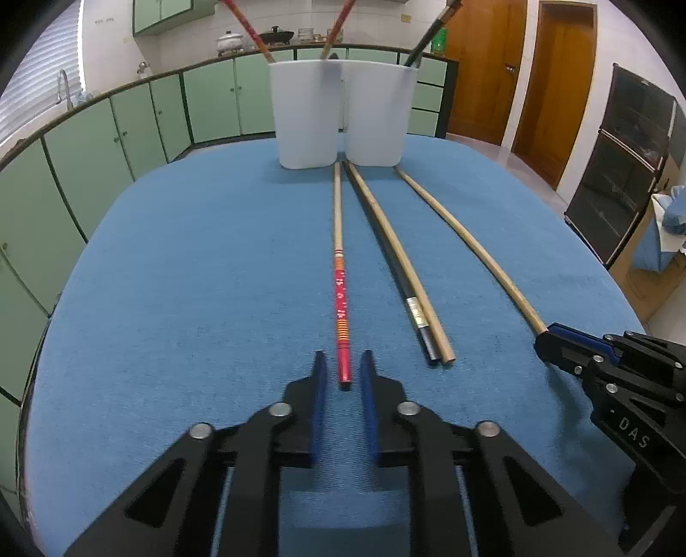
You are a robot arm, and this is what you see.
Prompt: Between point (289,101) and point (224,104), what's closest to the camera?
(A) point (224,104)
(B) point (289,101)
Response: (B) point (289,101)

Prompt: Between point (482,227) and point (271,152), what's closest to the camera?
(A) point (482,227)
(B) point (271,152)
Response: (A) point (482,227)

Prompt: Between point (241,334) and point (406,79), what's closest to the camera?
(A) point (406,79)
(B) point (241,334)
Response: (B) point (241,334)

